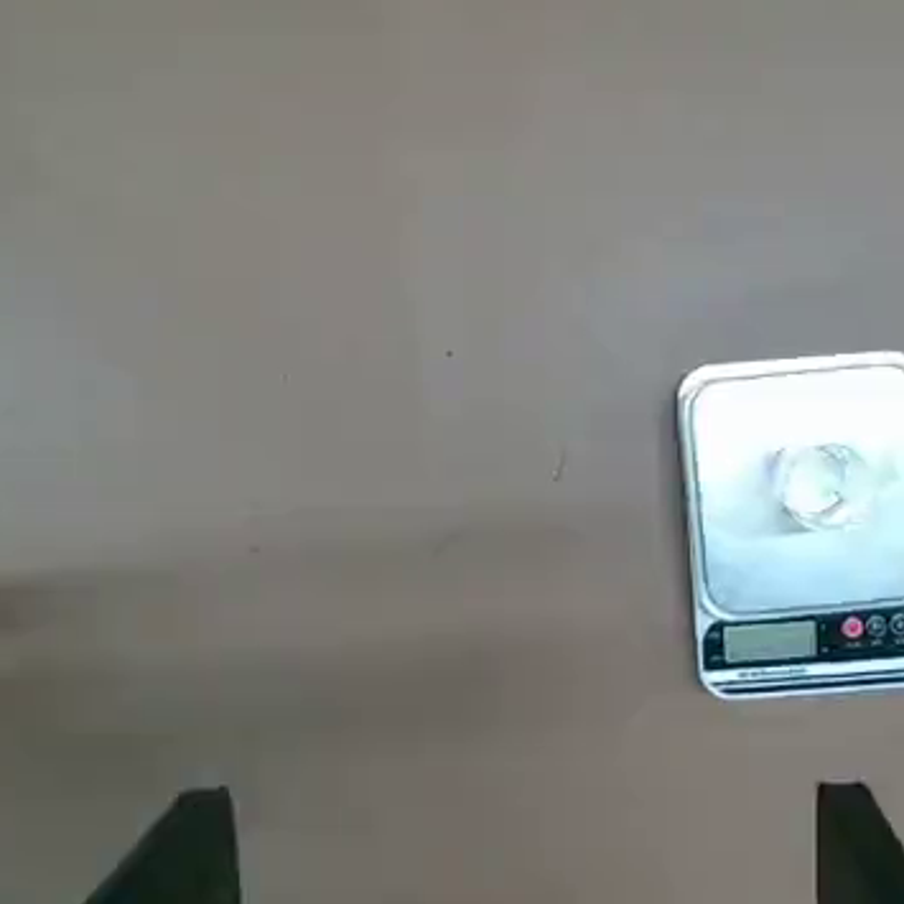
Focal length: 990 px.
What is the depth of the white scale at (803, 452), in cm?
60.1
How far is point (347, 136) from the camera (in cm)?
60.7
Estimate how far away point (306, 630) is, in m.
0.620
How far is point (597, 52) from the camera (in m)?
0.603
